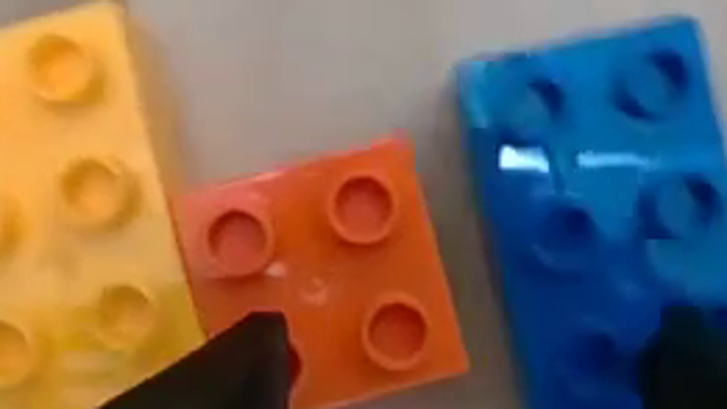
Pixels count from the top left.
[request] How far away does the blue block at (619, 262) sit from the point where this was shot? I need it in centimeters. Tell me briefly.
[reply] The blue block at (619, 262) sits about 10.5 cm away.
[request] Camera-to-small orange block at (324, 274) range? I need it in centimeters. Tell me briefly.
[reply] Somewhere near 10.7 cm.
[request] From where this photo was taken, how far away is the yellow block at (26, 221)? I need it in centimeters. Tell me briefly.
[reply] About 10.7 cm.
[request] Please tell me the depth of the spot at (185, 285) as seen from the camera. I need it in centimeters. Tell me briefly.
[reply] The spot at (185, 285) sits about 10.6 cm away.
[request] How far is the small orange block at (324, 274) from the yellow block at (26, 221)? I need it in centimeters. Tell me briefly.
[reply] approx 3.6 cm
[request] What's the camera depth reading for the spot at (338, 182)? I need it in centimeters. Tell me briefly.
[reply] 10.6 cm from the camera.
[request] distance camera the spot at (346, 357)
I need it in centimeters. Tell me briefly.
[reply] Somewhere near 10.7 cm.
